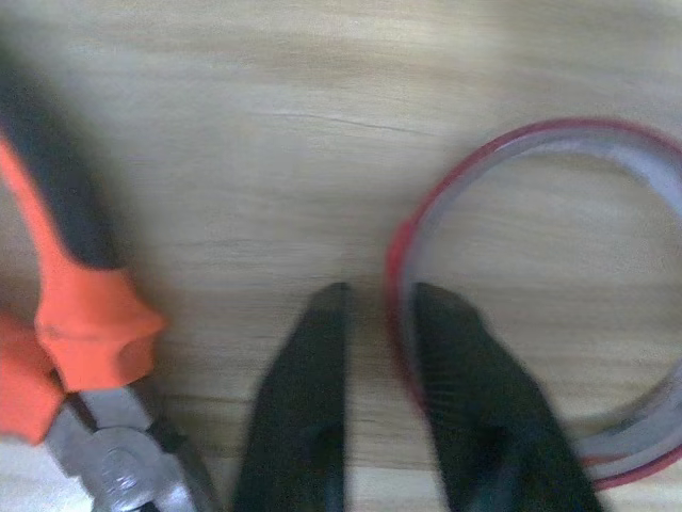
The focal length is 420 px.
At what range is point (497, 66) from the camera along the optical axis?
99 mm

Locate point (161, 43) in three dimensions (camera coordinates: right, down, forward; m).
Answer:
(-0.039, -0.048, 0.094)

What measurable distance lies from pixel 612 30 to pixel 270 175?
0.292 feet

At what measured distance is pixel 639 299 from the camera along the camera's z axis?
107mm

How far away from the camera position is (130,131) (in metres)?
0.095

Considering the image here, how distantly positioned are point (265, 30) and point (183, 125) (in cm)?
2.9

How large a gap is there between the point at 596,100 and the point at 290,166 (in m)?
0.075

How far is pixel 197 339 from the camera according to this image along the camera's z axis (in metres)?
0.100

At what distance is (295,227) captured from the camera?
10.0 cm

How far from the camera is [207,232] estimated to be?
9.9 cm

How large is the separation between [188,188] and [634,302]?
11.5cm

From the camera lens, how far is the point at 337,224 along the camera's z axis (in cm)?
10.0

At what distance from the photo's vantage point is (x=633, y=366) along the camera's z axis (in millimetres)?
109

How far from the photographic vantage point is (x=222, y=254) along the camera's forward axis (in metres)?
0.100

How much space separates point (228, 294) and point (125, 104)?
1.94 inches

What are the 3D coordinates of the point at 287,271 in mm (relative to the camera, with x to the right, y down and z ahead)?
(-11, 4, 101)

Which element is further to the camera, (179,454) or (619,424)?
(619,424)

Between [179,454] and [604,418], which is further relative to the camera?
[604,418]

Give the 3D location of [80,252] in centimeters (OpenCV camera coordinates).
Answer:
(-5.2, -0.1, 8.5)

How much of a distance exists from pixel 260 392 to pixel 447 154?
6.8cm
